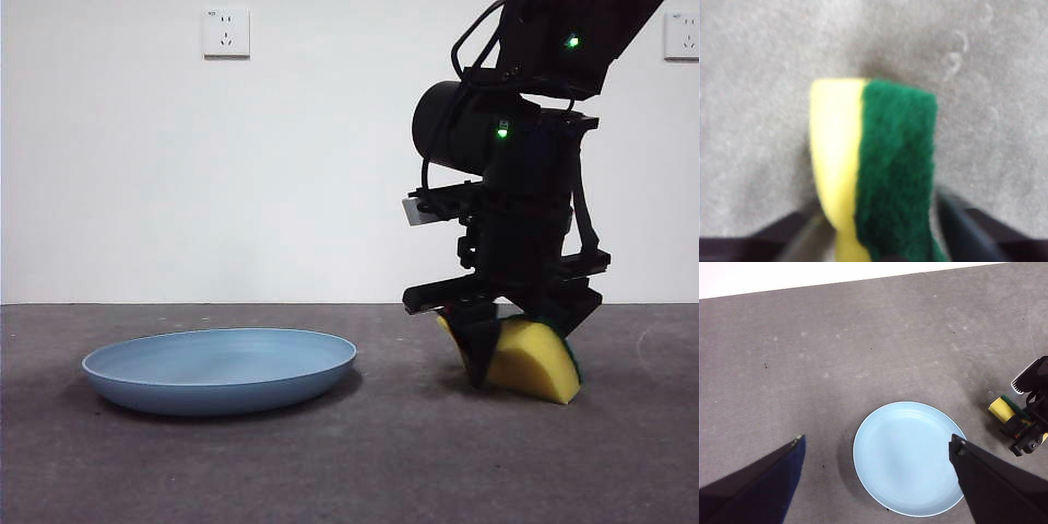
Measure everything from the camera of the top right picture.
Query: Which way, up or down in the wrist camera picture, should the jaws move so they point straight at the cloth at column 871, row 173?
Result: up
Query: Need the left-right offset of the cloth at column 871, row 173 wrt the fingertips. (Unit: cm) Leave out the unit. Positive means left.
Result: 0.6
